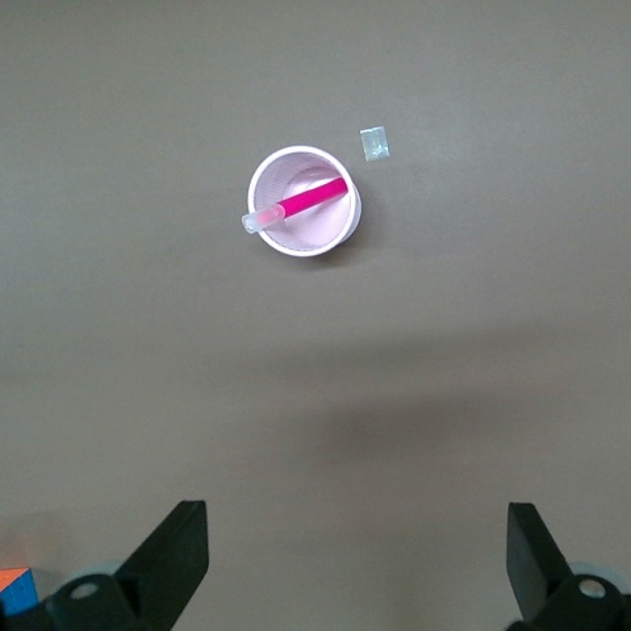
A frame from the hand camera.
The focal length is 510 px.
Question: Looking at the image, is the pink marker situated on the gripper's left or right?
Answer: left

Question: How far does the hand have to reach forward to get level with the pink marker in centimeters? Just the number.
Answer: 25.7

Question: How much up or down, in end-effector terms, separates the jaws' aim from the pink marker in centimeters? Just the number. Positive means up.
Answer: 12.2

